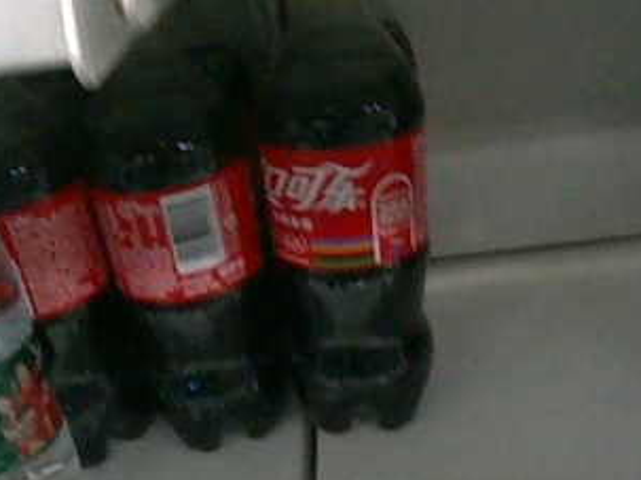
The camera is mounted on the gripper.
Input: how far away is pixel (108,254) from the camera in this shot
Output: 42.5 centimetres.
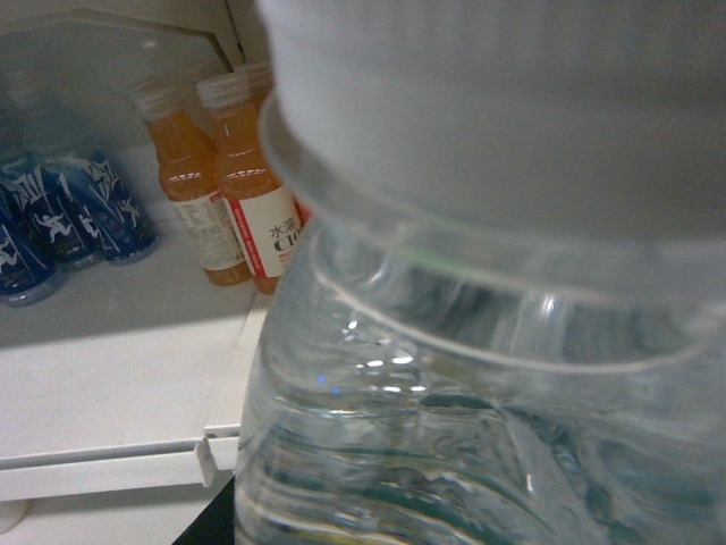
Input: how far away is the shelf at (115,376) from the camera in this shot
Output: 41.2 centimetres.
